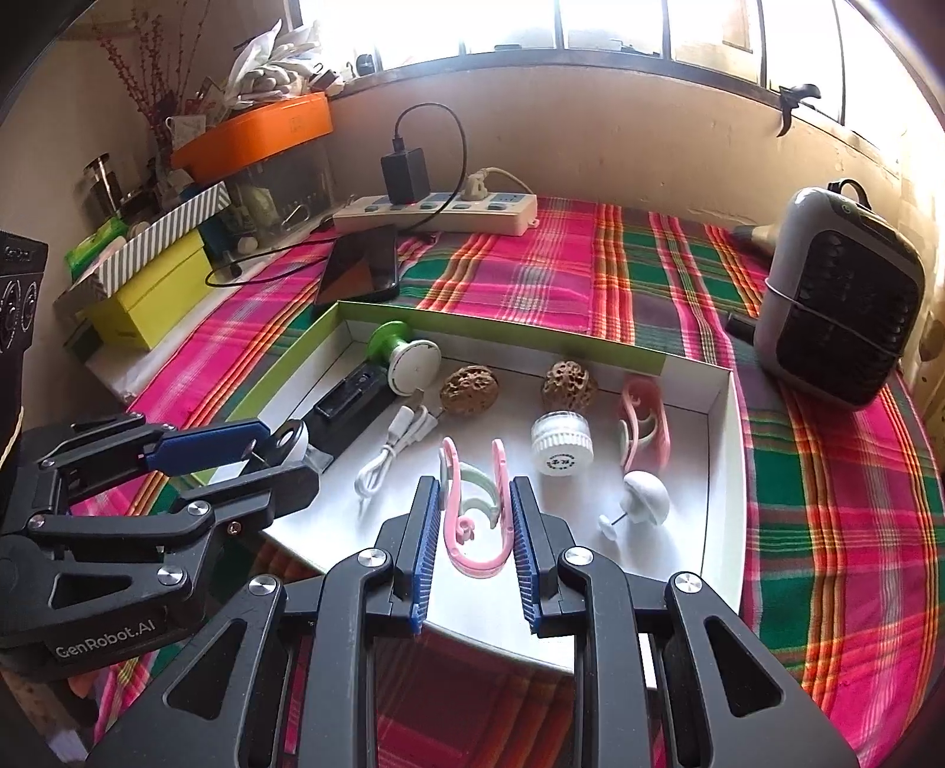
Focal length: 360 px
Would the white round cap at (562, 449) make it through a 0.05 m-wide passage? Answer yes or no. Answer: yes
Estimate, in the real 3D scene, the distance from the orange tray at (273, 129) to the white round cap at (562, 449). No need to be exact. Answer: roughly 0.52 m
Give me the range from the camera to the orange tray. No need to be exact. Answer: roughly 0.34 m
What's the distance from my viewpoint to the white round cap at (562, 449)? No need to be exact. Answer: roughly 0.15 m
